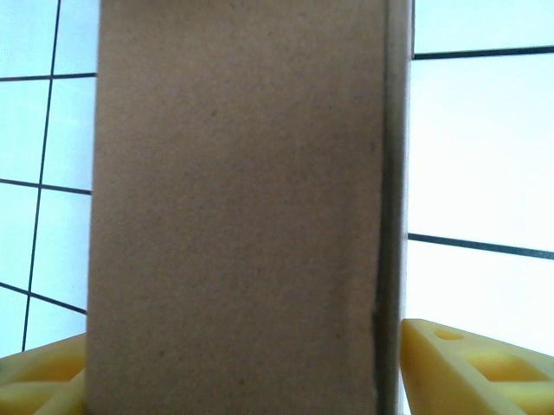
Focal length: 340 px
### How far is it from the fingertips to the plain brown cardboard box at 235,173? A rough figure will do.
around 2 inches

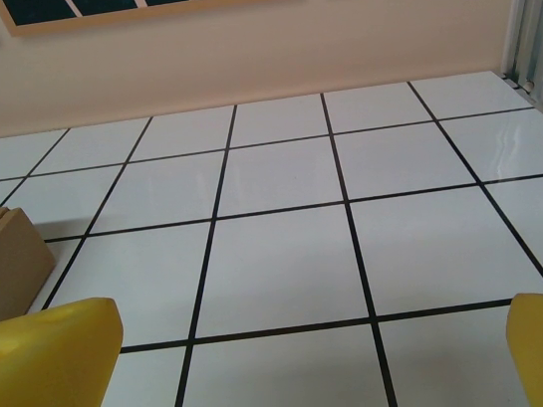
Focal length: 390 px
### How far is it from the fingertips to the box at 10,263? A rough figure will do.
around 9 inches

